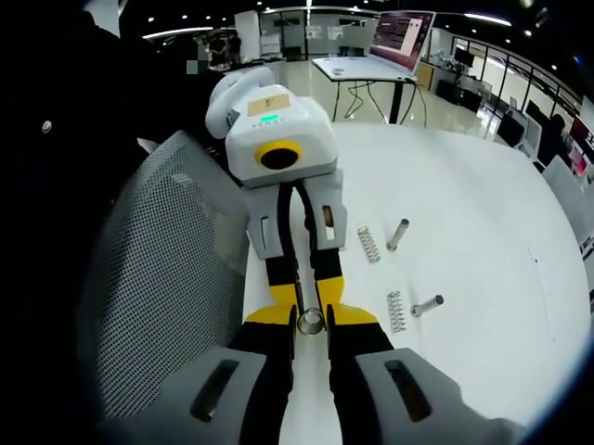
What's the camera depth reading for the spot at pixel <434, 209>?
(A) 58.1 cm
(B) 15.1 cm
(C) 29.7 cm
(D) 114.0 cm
(C)

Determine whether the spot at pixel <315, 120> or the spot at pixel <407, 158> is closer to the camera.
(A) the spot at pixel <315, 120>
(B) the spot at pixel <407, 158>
(A)

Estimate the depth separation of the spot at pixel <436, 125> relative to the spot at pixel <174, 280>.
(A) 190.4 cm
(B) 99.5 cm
(A)

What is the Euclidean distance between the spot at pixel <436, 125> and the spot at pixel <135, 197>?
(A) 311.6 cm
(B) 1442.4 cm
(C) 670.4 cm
(A)

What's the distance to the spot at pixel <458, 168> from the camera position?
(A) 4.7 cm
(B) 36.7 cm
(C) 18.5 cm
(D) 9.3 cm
(B)

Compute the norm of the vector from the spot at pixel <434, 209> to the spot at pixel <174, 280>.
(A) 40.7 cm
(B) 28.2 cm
(A)

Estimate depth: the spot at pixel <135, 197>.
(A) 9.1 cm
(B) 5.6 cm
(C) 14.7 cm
(C)

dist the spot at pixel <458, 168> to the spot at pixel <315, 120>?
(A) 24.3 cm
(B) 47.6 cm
(B)

